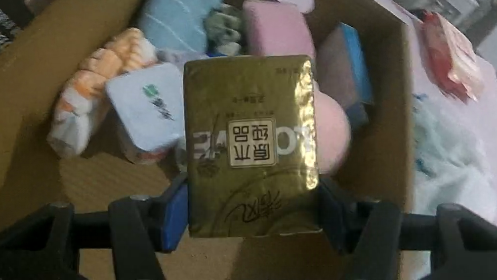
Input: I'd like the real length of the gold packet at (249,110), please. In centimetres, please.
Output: I make the gold packet at (249,110) about 6.5cm.
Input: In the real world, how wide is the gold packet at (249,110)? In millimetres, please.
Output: About 46mm, judging by the image.
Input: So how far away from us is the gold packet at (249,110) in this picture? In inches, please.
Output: Estimated at 5.1in.
